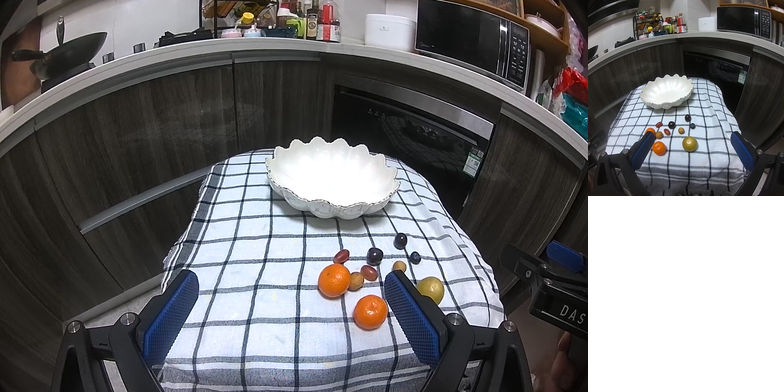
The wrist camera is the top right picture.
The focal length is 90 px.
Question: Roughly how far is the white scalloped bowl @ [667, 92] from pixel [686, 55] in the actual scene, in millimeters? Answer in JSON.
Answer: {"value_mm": 431}

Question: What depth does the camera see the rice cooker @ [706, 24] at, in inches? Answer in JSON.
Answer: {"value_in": 26.7}

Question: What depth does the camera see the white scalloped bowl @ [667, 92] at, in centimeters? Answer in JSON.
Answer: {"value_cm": 54.1}

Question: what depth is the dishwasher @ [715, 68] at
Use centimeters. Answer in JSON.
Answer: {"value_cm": 60.3}

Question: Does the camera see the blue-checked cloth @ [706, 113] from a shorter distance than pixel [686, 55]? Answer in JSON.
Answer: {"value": true}

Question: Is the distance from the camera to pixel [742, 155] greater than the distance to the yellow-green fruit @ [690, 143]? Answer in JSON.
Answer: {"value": false}

